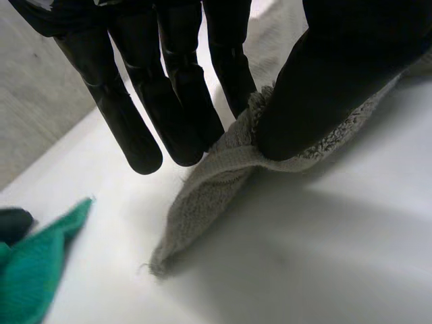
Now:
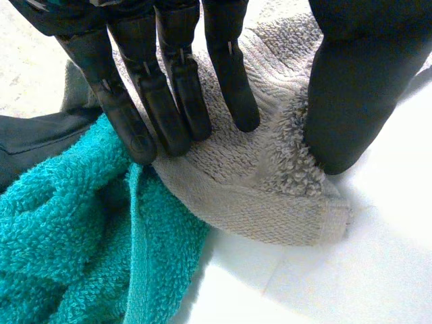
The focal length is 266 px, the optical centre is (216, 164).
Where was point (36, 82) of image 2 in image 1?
out of view
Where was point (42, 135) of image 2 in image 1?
out of view
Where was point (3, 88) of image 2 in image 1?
out of view
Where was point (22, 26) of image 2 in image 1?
out of view
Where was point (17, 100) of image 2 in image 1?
out of view
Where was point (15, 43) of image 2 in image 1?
out of view
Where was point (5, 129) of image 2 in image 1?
out of view
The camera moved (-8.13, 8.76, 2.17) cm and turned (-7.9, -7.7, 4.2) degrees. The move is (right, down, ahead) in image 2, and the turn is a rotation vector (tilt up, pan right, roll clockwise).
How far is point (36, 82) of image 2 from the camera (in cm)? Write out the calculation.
In image 1: out of view, so can't triangulate
Estimated depth ≈ 49.3 cm
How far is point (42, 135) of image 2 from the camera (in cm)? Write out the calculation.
In image 1: out of view, so can't triangulate
Estimated depth ≈ 17.8 cm
